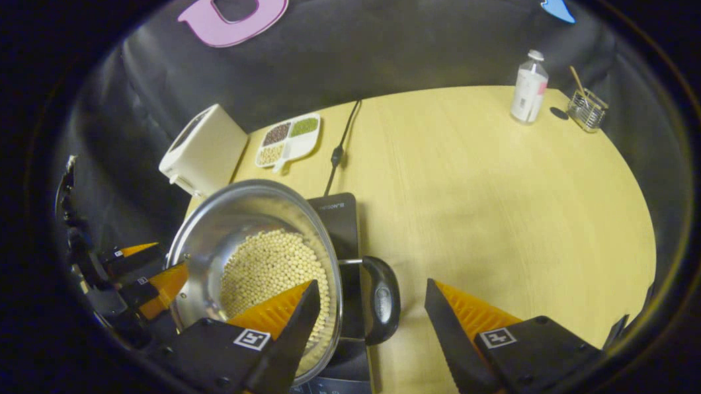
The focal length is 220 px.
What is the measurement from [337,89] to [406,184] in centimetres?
33.2

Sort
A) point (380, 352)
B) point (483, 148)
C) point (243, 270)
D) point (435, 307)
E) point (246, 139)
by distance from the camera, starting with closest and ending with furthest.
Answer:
point (435, 307) → point (380, 352) → point (243, 270) → point (483, 148) → point (246, 139)

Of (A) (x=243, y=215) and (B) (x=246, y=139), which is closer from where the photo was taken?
(A) (x=243, y=215)

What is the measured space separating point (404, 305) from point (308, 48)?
55.5cm

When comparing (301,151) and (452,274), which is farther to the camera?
(301,151)

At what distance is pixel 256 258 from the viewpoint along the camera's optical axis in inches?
9.51

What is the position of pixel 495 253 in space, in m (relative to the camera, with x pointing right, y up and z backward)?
(0.186, -0.084, -0.220)

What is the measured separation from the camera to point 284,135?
44.6cm

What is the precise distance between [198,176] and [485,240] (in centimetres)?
50.5

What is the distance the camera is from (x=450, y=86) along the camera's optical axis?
434 mm

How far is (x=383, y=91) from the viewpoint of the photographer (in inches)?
18.44

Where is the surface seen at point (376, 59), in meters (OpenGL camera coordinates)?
(0.048, 0.349, -0.378)

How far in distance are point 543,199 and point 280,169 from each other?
1.569 feet

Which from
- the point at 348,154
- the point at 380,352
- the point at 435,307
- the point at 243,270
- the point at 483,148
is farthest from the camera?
the point at 348,154

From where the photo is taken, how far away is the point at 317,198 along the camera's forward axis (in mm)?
280

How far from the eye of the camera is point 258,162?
42.1 centimetres

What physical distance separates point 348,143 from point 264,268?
0.30 metres

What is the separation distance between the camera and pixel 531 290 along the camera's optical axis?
0.17m

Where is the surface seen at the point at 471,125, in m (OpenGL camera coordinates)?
(0.236, 0.164, -0.349)

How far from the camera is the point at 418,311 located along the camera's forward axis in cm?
21.5

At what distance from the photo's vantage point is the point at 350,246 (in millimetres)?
231

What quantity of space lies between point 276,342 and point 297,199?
0.445ft
